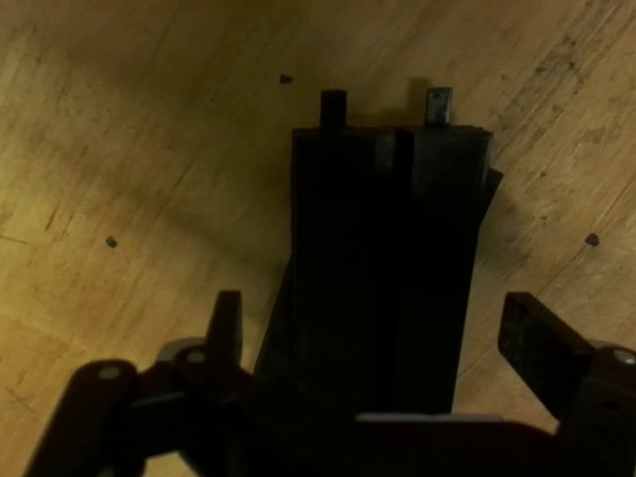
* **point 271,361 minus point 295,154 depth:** 5.4 cm.
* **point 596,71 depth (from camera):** 18.5 cm.
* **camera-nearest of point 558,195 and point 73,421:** Point 73,421.
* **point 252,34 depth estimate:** 16.7 cm.
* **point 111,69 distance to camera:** 16.6 cm.
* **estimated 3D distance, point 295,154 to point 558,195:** 11.2 cm.
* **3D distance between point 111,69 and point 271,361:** 13.4 cm.
